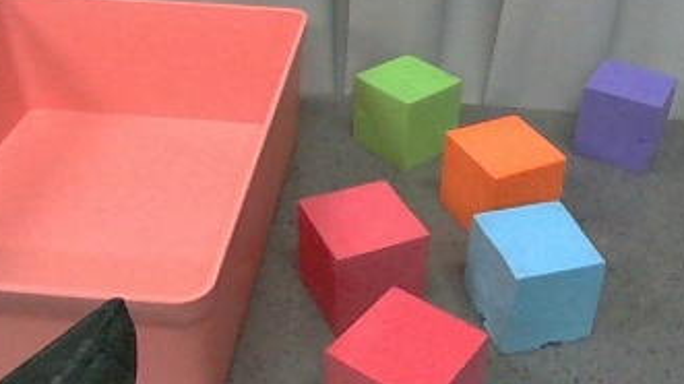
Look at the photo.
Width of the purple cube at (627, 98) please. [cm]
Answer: 6.6cm.
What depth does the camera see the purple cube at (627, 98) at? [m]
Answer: 0.630m.
